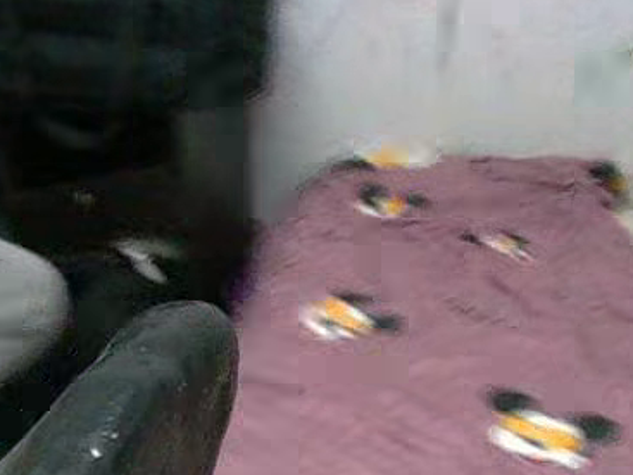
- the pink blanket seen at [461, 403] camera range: 701 millimetres.
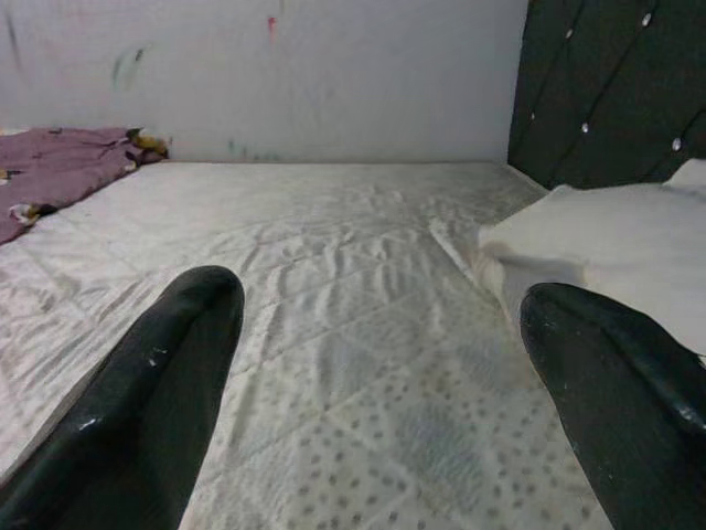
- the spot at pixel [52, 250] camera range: 727 millimetres.
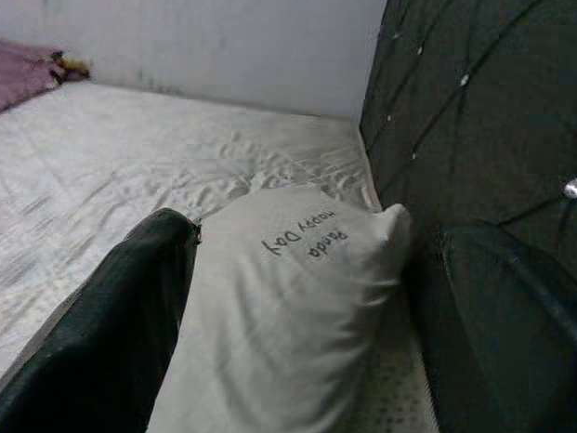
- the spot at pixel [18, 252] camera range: 635 millimetres.
